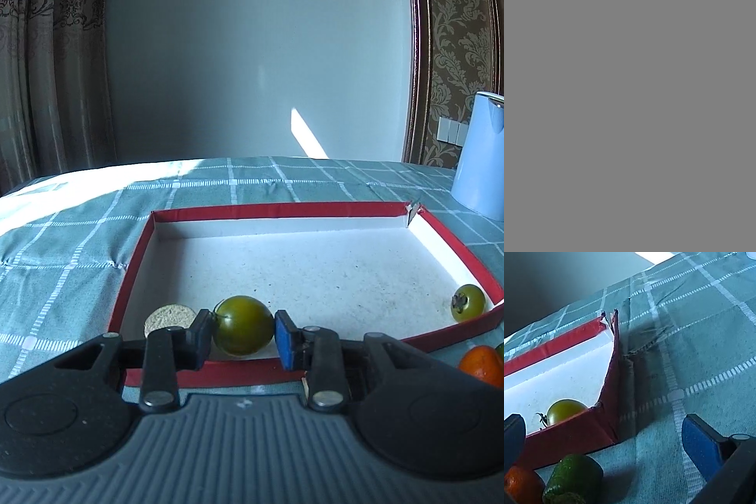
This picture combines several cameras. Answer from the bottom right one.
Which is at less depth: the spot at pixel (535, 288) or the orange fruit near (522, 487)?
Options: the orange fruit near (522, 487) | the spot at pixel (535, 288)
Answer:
the orange fruit near (522, 487)
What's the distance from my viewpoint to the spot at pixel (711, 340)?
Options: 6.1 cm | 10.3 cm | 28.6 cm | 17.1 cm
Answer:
28.6 cm
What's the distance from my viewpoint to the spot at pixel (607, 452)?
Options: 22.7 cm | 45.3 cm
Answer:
22.7 cm
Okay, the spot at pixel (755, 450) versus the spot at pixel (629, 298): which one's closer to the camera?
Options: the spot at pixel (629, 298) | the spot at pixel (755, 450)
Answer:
the spot at pixel (755, 450)
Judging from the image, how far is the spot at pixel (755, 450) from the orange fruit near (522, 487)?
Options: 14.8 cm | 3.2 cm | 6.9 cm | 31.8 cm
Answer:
14.8 cm
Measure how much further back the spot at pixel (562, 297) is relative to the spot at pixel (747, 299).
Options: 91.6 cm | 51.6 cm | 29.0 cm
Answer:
91.6 cm
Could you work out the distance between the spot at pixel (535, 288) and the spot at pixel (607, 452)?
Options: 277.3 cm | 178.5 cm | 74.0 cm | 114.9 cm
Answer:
114.9 cm
